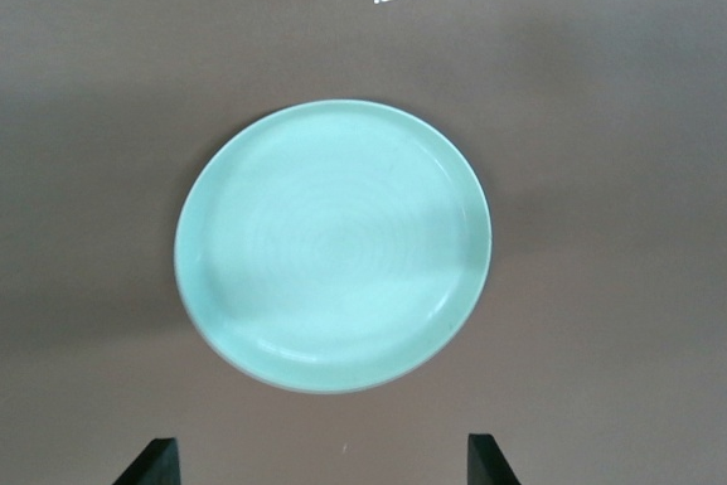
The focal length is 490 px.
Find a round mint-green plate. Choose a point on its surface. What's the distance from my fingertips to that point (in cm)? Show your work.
Where the fingertips would meet: pixel (326, 445), depth ~ 16.4 cm
Round mint-green plate: pixel (332, 250), depth ~ 30.0 cm
Forward = object depth - fingertip depth = 30.0 - 16.4 = 13.6 cm
Right of the fingertips ~ -0.5 cm
Down from the fingertips ~ -6.9 cm
Total distance = sqrt(forward**2 + right**2 + down**2) = sqrt(13.6**2 + (-0.5)**2 + (-6.9)**2) = 15.3 cm
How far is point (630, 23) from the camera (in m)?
0.271
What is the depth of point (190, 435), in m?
0.343
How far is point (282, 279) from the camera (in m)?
0.303
